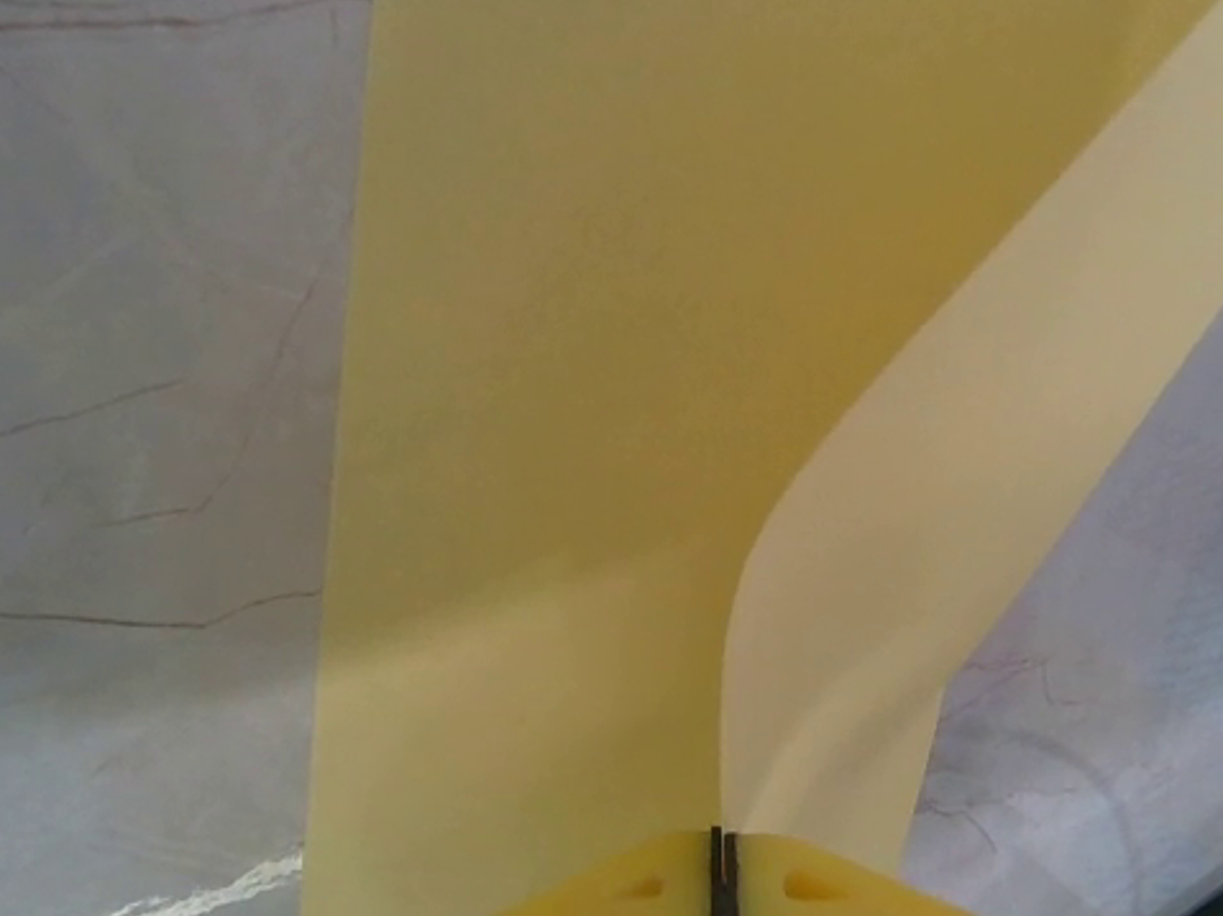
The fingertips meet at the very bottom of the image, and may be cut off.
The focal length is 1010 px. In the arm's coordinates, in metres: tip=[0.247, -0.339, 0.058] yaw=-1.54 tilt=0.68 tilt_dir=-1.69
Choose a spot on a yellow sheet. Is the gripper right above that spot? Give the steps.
Yellow sheet: pixel (694, 142)
Where the gripper would land: (515, 674)
Offset right in the picture ≈ 0.027 m
Offset up in the picture ≈ 0.057 m
Picture right, in the arm's axes = (cos(yaw), sin(yaw)) = (cos(-1.54), sin(-1.54)) = (0.031, -1.000)
Picture up, in the arm's axes = (-sin(yaw), cos(yaw)) = (1.000, 0.031)
Move = offset right * picture right + offset up * picture up = 0.027 * (0.031, -1.000) + 0.057 * (1.000, 0.031) = (0.058, -0.025) m
Goal = tip + move = (0.247, -0.339) + (0.058, -0.025) = (0.305, -0.364) m
Distance to move = sqrt(0.058^2 + (-0.025)^2) = 0.063 m
Lined up (within 0.02 m)? 0.063 >= 0.02, so no
